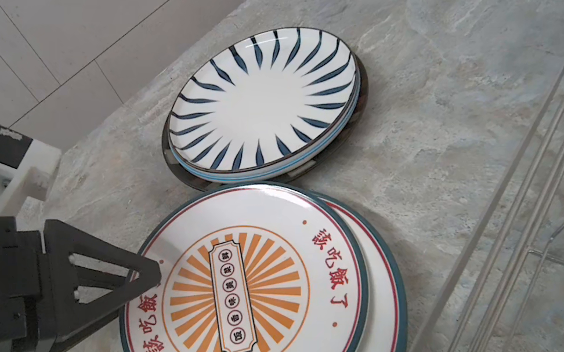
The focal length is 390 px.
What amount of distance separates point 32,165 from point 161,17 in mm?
440

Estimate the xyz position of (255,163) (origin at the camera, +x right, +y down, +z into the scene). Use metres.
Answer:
(-0.027, -0.008, 0.367)

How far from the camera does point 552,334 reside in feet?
0.81

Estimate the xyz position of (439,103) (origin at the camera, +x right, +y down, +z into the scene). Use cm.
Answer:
(14.6, -6.0, 39.6)

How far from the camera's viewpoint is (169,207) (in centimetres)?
39.9

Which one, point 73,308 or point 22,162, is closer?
point 73,308

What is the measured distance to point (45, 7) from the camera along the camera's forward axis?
20.01 inches

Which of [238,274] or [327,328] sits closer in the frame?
[327,328]

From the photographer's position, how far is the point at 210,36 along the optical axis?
0.61 m

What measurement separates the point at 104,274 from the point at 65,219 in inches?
8.21

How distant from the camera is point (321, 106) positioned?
39.2cm

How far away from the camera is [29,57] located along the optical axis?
51.2cm

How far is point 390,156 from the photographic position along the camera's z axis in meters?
0.37

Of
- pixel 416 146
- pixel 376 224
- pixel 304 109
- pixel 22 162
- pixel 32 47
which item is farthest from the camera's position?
pixel 32 47

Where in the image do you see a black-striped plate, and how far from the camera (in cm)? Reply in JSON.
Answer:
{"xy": [263, 98], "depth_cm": 42.7}

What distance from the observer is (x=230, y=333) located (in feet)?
0.87

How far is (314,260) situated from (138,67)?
473 mm

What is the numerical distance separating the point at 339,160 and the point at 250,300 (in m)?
0.16
